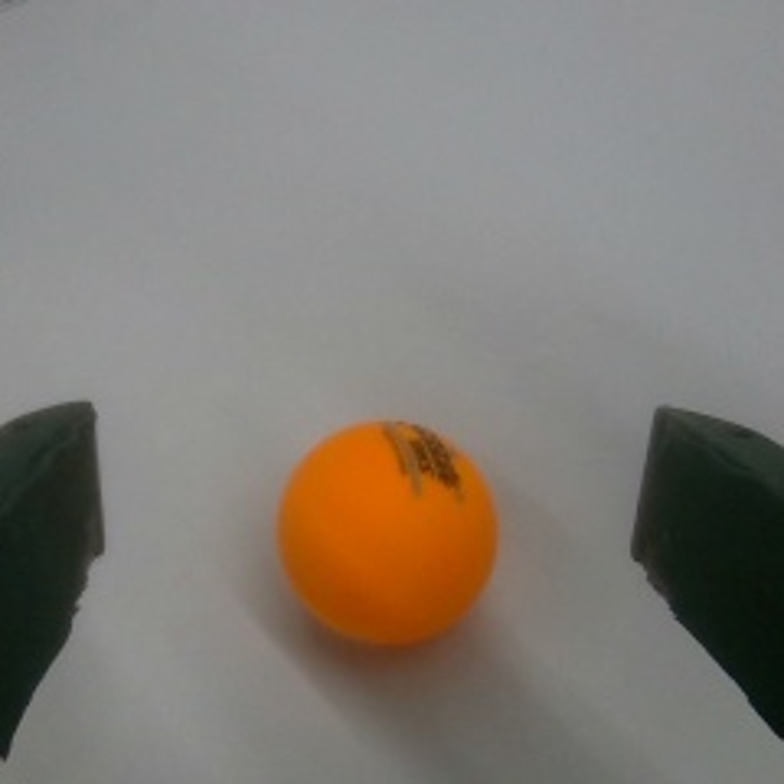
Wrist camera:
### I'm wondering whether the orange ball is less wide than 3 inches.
Yes

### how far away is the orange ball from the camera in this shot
4.5 inches

